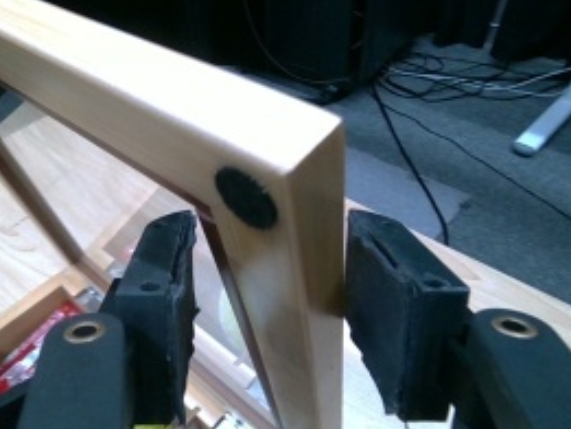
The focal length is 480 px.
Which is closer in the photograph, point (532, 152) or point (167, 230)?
point (167, 230)

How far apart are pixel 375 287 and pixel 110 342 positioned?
4.6cm

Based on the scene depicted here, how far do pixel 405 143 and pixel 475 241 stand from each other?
44.6cm

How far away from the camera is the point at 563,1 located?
179.1cm

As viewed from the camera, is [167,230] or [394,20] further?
[394,20]

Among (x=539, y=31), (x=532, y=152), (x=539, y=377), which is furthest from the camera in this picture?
(x=539, y=31)

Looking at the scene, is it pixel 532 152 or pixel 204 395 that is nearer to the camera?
pixel 204 395

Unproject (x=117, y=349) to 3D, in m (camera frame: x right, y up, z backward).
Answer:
(-0.022, -0.018, -0.061)

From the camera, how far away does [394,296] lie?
0.259 ft

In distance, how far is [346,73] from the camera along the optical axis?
5.548 ft

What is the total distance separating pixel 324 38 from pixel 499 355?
1656 mm

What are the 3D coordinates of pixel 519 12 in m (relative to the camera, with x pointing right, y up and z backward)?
(0.861, 0.751, -1.862)

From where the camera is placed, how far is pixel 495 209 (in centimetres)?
141.4

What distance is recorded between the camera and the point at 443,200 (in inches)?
56.55

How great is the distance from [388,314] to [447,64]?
6.926ft

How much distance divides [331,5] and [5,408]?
1.62 m

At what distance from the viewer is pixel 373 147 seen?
161.6 centimetres

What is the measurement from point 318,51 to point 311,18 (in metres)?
0.12

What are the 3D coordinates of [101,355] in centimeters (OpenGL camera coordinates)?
(-2.4, -1.9, -6.0)

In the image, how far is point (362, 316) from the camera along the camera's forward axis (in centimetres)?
9.1

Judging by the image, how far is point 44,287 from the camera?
31.8 centimetres

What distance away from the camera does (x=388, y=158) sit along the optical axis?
157.3 cm

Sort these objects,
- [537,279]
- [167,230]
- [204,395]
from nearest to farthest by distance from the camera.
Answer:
[167,230] < [204,395] < [537,279]
